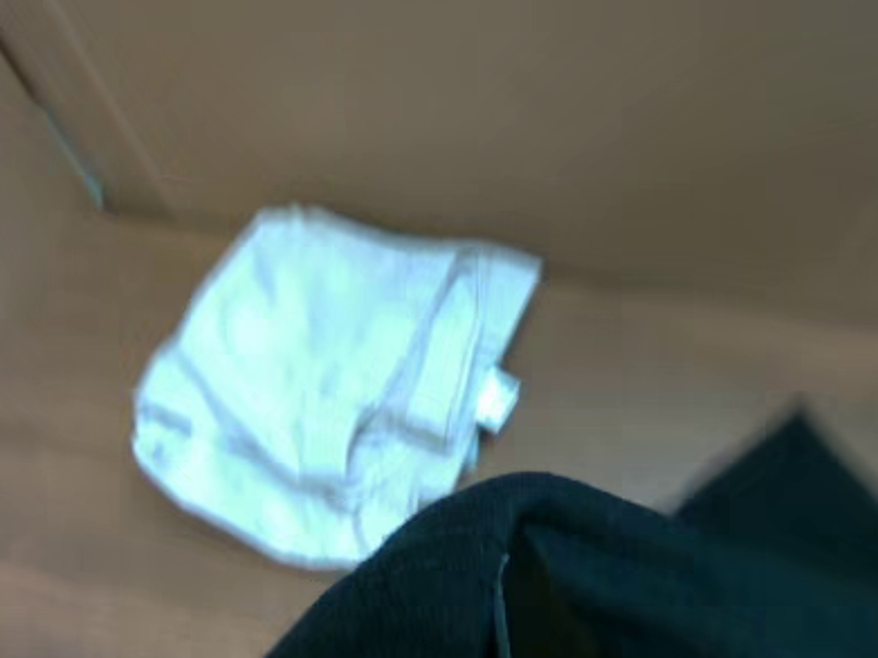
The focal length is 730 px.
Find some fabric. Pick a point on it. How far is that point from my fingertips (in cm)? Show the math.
Where the fingertips would meet: at (473, 551), depth ≈ 9.5 cm
Fabric: at (326, 382), depth ≈ 56.3 cm
Ahead = object depth - fingertip depth = 56.3 - 9.5 = 46.8 cm
Right of the fingertips ≈ -11.8 cm
Down from the fingertips ≈ 3.5 cm
Straight-line distance = sqrt(ahead^2 + right^2 + down^2) = sqrt(46.8^2 + (-11.8)^2 + 3.5^2) = 48.4 cm
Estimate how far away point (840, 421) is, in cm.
64.7
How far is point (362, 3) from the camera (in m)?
0.52
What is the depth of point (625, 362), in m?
0.69
